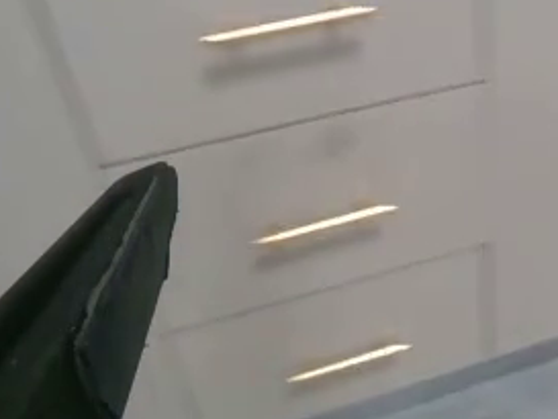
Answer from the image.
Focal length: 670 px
in the picture how much farther away the surface at (x=395, y=281) is than the surface at (x=137, y=80)
Measure in centimeters.
That's about 20.0 cm.
in the picture how much farther away the surface at (x=291, y=246) is than the surface at (x=3, y=166)
Measure in centimeters.
That's about 11.7 cm.
in the picture how much farther away the surface at (x=544, y=176) is than the surface at (x=23, y=156)
Measure in centimeters.
That's about 14.4 cm.
in the picture how much farther away the surface at (x=530, y=236) is than the drawers at (x=285, y=25)
Measure in centimeters.
That's about 22.7 cm.
Please compute the straight-line distance between the surface at (x=530, y=236) and the drawers at (x=285, y=25). Measure in centimeters.
Approximately 43.7 cm.
